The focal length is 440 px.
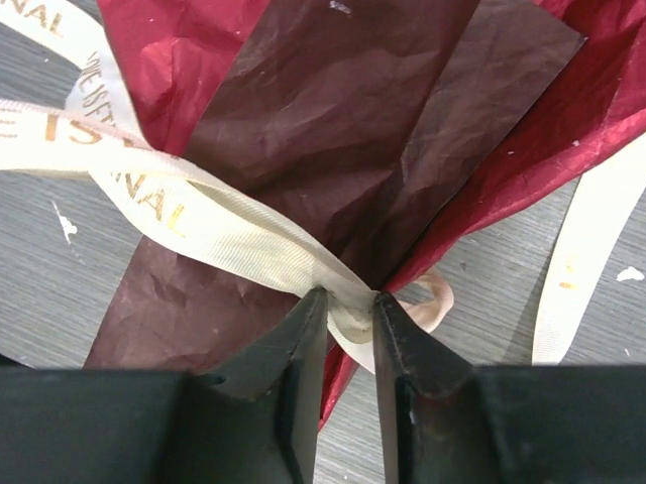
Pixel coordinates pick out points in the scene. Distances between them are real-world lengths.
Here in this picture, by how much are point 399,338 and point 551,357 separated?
14.0 cm

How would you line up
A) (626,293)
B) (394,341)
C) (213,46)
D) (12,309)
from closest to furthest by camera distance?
(394,341), (213,46), (626,293), (12,309)

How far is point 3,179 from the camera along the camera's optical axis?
0.246m

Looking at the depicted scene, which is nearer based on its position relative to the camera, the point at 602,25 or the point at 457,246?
the point at 602,25

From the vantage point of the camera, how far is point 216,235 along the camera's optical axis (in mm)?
129

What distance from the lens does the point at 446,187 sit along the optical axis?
145mm

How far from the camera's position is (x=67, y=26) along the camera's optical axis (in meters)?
0.195

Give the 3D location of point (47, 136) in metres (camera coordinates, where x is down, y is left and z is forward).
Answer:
(-0.025, 0.065, 0.108)

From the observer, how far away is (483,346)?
0.669 feet

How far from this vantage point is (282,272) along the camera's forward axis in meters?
0.139

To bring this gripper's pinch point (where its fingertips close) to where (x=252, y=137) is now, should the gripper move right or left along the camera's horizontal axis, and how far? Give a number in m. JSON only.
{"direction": "left", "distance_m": 0.030}

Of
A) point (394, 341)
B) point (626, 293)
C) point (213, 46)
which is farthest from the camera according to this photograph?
point (626, 293)

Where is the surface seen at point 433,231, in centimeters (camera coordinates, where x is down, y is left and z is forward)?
(-0.4, -3.8, 14.9)

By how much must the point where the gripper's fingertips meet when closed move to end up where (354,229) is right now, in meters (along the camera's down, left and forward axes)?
(-0.024, -0.003, 0.000)

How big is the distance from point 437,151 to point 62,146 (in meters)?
0.106

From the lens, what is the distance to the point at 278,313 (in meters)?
0.154

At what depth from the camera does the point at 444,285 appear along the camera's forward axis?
197mm

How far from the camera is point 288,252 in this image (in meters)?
0.133

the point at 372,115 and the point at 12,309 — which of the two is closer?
the point at 372,115

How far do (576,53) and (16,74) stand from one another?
0.251 m

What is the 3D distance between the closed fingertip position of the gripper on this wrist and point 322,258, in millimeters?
22

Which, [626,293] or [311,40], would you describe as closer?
[311,40]

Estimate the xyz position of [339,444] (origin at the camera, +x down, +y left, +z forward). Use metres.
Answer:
(0.111, -0.010, 0.238)

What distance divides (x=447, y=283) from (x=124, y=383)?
17.9cm

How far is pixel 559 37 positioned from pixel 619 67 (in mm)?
22

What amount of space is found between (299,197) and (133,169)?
0.051m

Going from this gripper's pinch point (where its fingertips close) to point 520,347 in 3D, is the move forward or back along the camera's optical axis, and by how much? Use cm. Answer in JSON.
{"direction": "forward", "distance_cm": 5.1}
